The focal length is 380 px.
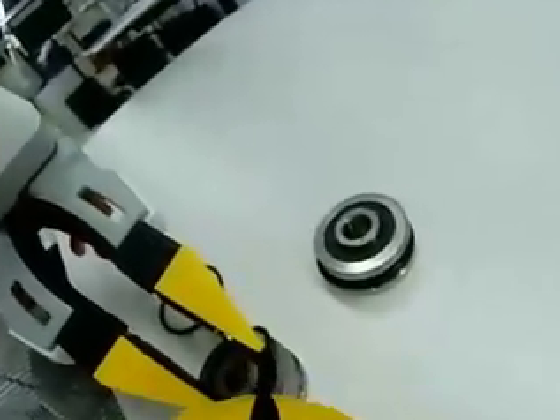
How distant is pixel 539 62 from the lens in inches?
7.36

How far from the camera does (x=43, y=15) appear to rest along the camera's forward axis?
2.531 metres

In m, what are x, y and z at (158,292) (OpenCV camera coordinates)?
(-0.045, 0.031, 0.131)

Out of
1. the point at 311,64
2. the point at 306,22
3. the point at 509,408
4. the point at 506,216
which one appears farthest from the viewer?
the point at 306,22

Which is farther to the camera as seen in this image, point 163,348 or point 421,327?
point 163,348

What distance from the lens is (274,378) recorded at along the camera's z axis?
125mm

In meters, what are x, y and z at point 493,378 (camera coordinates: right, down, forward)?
(0.076, 0.059, 0.106)

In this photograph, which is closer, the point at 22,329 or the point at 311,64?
the point at 22,329

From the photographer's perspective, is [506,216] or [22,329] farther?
[506,216]

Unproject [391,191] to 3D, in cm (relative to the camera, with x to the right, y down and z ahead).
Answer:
(5.6, -0.9, 18.3)

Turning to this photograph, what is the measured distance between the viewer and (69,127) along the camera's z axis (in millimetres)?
3198

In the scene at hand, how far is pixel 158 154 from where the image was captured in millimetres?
341

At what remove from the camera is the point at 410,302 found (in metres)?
0.141

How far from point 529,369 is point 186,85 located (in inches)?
17.40

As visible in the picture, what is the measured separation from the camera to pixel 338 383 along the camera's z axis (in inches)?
5.24

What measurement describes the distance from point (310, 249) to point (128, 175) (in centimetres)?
23.6

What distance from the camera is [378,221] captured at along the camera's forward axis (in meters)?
0.147

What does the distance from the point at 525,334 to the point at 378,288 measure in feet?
0.214

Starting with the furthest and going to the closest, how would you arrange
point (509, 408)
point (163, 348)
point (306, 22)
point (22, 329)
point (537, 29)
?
point (306, 22), point (537, 29), point (163, 348), point (22, 329), point (509, 408)

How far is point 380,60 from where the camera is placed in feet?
0.877

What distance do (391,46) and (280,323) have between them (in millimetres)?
234

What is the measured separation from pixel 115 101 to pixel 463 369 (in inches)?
146.81

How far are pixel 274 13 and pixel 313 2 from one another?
6.6 centimetres
